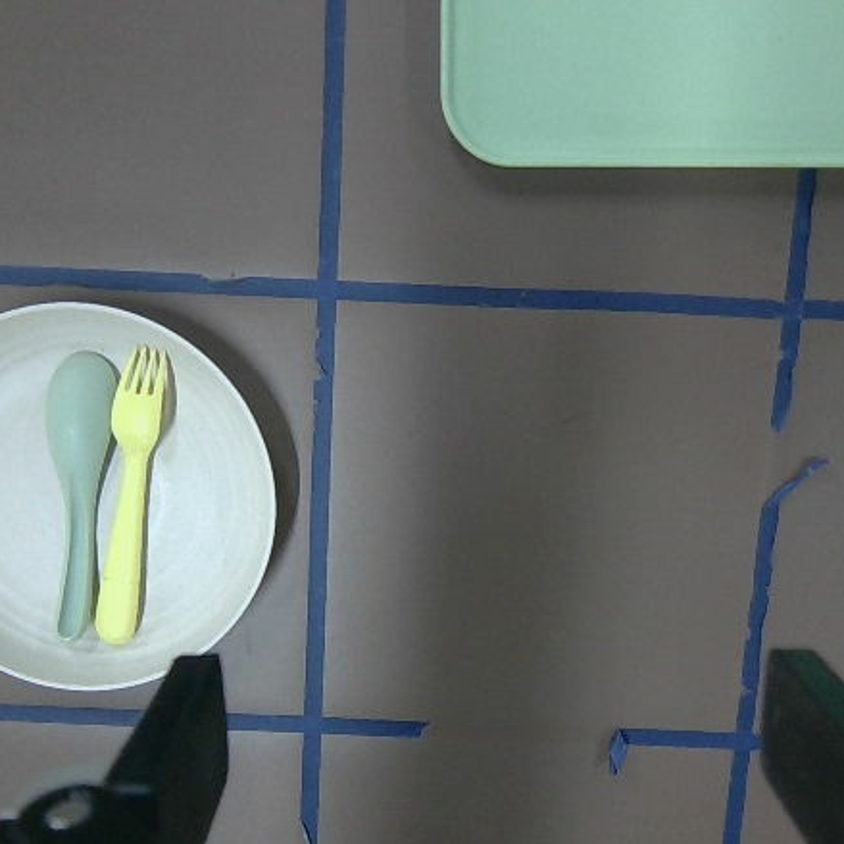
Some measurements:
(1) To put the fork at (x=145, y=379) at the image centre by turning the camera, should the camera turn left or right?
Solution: left
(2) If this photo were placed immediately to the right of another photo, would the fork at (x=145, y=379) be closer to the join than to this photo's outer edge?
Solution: yes
